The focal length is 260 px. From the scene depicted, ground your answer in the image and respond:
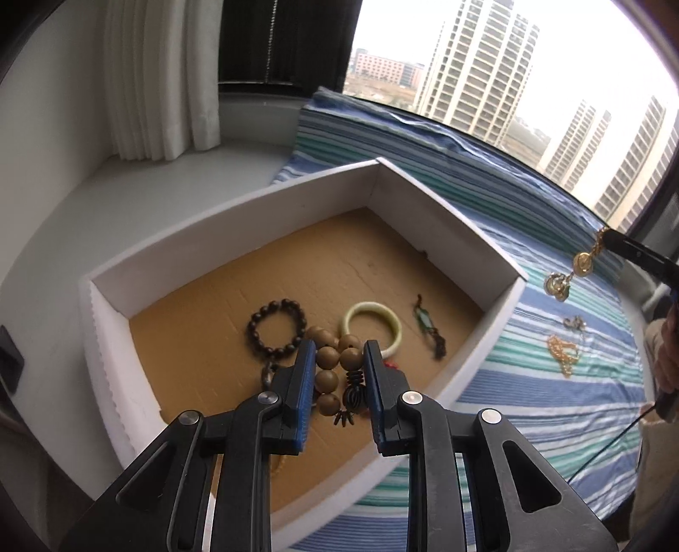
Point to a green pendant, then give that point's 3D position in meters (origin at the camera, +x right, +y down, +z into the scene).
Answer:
(425, 325), at (0.116, 0.058, 0.329)

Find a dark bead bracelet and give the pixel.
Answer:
(277, 329)

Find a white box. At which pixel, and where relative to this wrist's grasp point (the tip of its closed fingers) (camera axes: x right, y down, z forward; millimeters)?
(238, 221), offset (-120, -107, 167)

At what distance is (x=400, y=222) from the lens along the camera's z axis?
1.395ft

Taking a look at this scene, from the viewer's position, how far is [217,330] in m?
0.28

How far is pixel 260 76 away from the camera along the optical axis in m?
0.54

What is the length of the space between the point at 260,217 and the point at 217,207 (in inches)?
2.54

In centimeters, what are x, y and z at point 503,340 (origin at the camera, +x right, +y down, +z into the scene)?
(26.0, 9.3, 34.5)

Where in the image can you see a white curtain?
[161, 85]

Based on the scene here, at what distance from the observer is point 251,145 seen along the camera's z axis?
0.57m

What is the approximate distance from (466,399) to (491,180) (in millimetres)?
496

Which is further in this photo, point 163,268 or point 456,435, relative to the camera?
point 163,268

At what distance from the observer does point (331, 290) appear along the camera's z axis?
0.34 meters

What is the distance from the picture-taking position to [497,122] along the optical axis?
1.749 feet

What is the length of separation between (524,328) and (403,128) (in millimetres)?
477

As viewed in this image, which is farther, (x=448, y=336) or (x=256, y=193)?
(x=448, y=336)

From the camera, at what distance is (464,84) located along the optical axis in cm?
48.4

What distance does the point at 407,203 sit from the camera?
1.305 ft

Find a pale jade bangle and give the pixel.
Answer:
(374, 316)

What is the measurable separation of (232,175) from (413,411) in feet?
1.77

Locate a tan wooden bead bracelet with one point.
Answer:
(327,378)

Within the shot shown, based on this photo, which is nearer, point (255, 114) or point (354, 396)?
point (354, 396)

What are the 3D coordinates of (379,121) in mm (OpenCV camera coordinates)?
(94, -356, 504)
